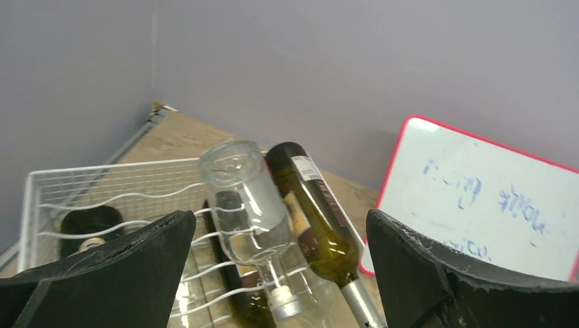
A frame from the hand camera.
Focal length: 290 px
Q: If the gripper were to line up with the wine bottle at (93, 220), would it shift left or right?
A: Left
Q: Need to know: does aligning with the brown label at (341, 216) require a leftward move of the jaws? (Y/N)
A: N
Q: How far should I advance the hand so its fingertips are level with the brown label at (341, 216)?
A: 13.1 centimetres
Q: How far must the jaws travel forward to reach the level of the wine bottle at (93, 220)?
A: 12.4 centimetres
